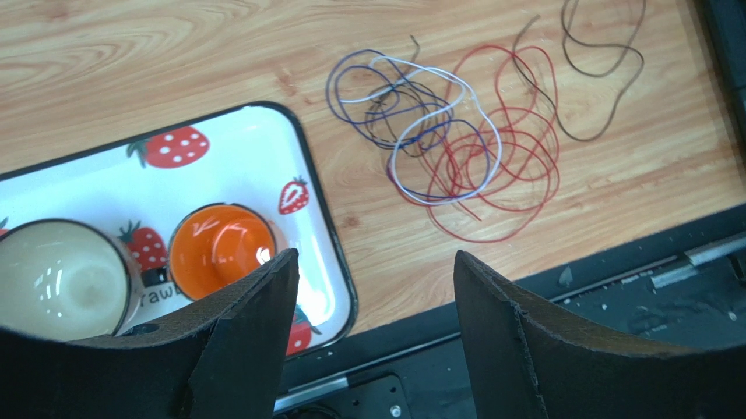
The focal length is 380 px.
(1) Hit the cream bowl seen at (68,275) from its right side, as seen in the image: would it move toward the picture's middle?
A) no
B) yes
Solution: A
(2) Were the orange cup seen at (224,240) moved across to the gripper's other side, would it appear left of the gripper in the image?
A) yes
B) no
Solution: B
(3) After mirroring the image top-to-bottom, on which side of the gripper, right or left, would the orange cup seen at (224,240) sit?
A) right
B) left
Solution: B
